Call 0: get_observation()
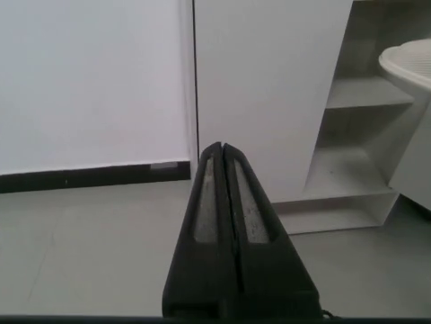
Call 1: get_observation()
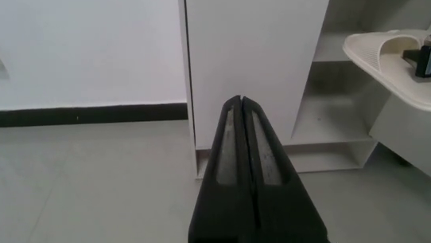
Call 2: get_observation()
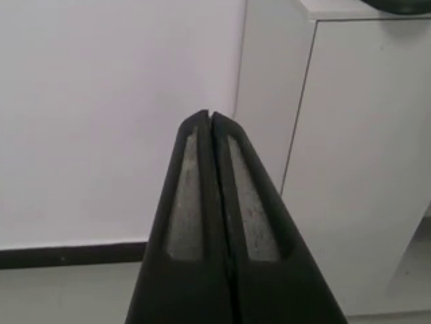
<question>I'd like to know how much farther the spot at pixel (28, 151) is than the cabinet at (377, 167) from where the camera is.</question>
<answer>0.210 m</answer>
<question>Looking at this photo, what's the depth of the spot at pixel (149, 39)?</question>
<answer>0.763 m</answer>
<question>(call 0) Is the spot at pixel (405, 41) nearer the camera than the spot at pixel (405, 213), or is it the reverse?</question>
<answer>the spot at pixel (405, 41)</answer>
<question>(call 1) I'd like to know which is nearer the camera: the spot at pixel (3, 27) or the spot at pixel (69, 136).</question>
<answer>the spot at pixel (3, 27)</answer>
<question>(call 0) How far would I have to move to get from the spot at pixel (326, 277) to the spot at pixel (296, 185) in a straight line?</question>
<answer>0.251 m</answer>
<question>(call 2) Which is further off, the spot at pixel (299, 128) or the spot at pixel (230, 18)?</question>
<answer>the spot at pixel (230, 18)</answer>
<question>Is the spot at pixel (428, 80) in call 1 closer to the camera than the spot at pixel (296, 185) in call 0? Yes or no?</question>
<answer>yes</answer>
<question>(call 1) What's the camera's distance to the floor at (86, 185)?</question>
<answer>0.760 m</answer>
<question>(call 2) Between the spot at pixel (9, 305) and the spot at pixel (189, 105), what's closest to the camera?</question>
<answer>the spot at pixel (189, 105)</answer>
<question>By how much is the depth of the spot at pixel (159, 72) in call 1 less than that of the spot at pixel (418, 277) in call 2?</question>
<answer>0.213 m</answer>
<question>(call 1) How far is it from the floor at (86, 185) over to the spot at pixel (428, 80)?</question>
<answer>0.834 m</answer>
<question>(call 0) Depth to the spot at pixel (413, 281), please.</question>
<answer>0.743 m</answer>
